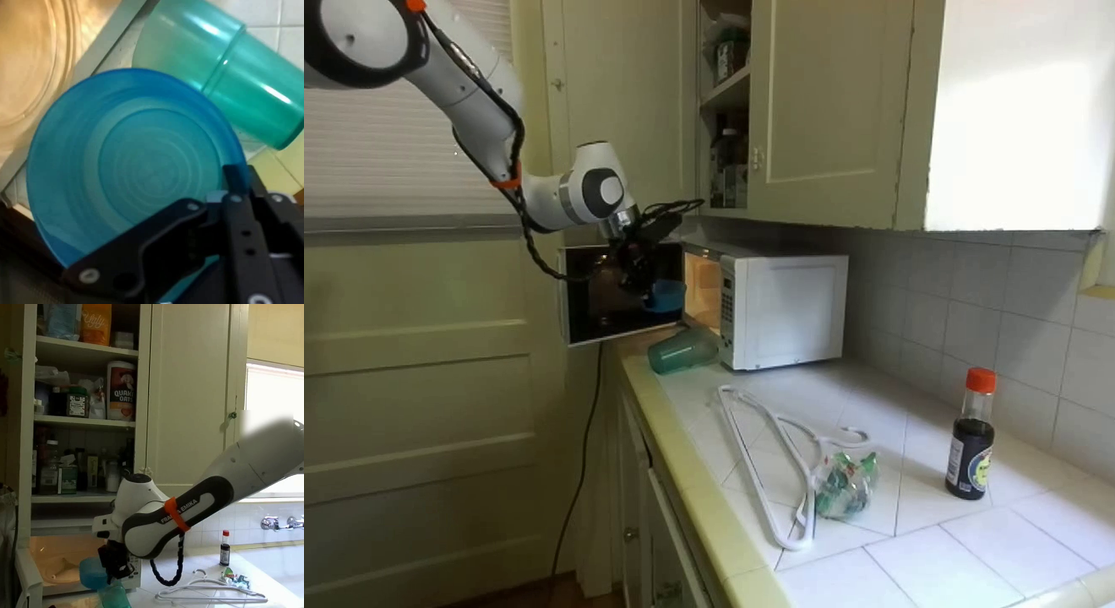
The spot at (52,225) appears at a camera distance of 17.8 centimeters.
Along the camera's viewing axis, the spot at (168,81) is 14.9 centimeters out.
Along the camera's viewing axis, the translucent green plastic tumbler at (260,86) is 22.8 centimeters out.
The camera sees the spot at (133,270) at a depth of 8.9 centimeters.
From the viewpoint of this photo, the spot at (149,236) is 10.2 centimeters away.
